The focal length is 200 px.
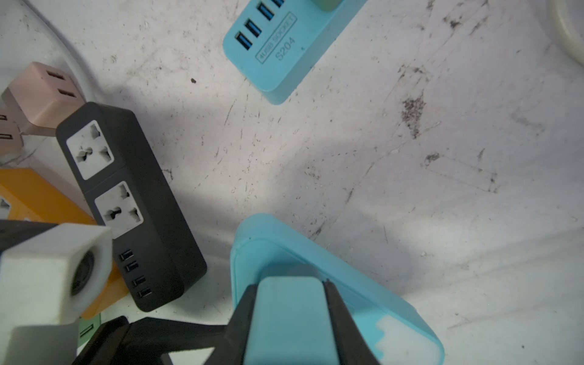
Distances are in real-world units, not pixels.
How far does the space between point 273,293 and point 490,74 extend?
0.629 ft

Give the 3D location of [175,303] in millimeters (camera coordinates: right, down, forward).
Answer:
(-108, 113, 196)

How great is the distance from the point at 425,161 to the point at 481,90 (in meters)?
0.058

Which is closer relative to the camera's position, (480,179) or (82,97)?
(480,179)

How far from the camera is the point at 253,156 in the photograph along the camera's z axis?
17.3 cm

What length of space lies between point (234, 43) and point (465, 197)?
19.2 cm

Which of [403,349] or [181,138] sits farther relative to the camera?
[181,138]

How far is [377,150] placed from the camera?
0.516 feet

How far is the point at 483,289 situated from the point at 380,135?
13.2 centimetres

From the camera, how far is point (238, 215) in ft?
0.587

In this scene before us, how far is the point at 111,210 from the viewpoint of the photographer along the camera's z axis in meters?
0.165

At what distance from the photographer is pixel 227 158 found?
6.95 inches

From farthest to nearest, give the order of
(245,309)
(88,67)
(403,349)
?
(88,67), (403,349), (245,309)

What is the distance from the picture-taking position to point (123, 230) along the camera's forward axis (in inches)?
6.36

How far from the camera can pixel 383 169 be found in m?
0.158

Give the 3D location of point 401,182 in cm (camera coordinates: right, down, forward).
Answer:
(8.6, 0.4, 15.6)

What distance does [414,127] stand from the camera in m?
0.152

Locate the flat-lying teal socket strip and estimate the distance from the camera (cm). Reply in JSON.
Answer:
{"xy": [363, 300], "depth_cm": 10.3}
